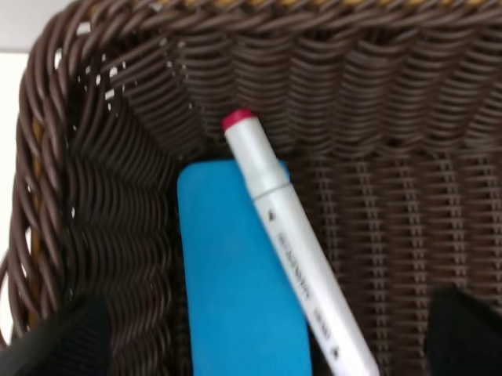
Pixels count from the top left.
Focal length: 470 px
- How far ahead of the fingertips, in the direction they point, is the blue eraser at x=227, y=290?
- 11.1 cm.
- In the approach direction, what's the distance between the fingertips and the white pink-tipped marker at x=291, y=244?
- 10.6 cm.
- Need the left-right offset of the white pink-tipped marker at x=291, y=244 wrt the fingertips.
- 1.5 cm right.
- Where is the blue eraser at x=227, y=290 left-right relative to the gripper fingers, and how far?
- 1.7 cm left.
